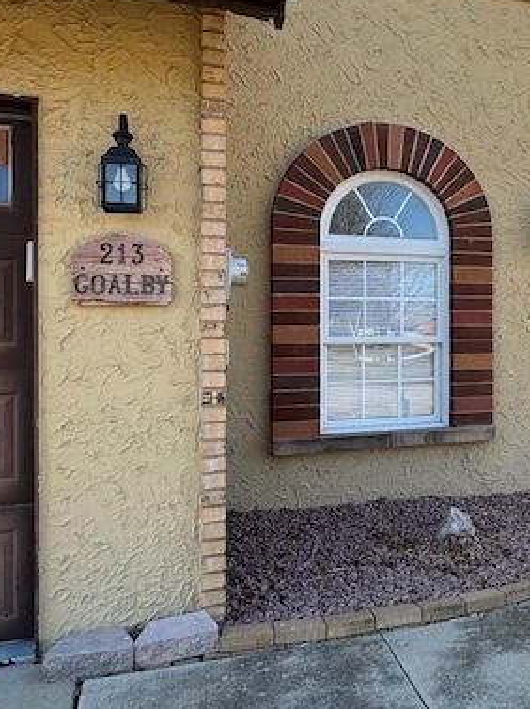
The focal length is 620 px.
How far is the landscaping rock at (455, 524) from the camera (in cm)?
454.3
